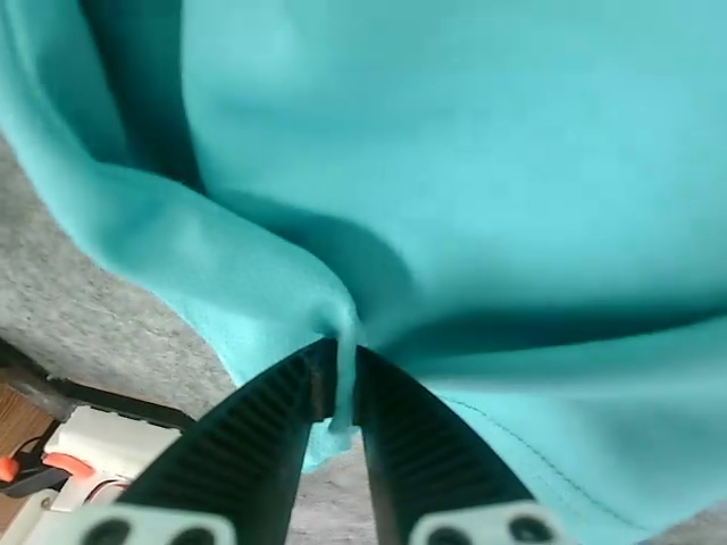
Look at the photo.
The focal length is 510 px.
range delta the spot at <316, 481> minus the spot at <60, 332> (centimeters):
4
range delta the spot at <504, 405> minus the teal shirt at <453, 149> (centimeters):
4
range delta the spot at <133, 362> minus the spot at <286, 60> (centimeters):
11
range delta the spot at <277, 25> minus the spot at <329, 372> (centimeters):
-4
